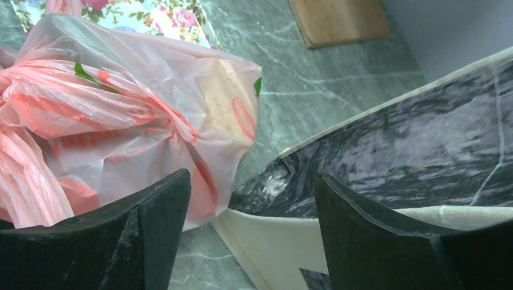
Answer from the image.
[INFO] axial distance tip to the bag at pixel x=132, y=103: 5.6 cm.
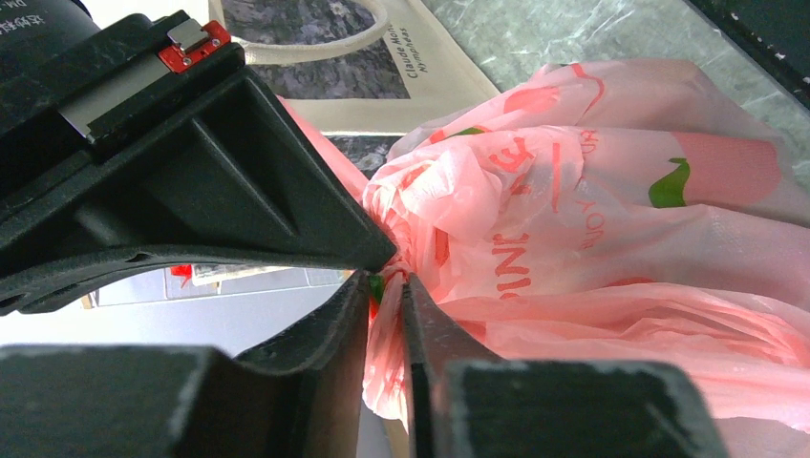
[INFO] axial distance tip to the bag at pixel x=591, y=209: 3.7 cm.
